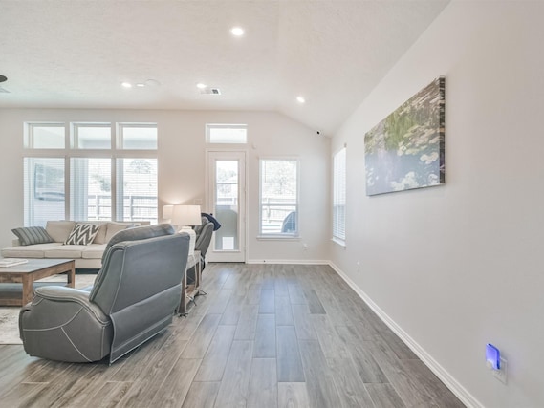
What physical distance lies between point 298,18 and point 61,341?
131 inches

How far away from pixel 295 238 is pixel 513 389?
430 cm

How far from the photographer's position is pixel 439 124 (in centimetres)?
188

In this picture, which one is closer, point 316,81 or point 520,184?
point 520,184

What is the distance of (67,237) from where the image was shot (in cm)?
504

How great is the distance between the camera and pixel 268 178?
5.61m

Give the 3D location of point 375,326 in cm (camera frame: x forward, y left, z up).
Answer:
(268, -101, -119)

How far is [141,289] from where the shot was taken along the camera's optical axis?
6.88ft

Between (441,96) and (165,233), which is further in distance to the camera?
(165,233)

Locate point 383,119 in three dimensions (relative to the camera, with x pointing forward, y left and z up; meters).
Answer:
(2.85, -1.16, 0.87)

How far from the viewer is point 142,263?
2032 mm

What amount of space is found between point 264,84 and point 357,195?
7.38ft

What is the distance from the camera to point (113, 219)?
18.3 feet

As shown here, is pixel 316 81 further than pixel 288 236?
No

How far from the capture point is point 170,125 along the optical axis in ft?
18.3

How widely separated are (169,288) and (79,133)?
5.00 meters

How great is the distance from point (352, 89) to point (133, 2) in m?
2.52

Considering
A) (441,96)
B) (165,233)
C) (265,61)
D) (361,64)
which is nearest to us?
(441,96)

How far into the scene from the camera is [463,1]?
67.2 inches

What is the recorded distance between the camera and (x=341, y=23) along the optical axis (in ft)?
8.12

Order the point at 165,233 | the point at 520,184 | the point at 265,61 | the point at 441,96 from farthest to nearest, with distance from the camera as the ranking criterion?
1. the point at 265,61
2. the point at 165,233
3. the point at 441,96
4. the point at 520,184

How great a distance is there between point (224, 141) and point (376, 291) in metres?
4.07

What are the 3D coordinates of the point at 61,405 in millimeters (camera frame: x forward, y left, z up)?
(1607, 1230, -1180)
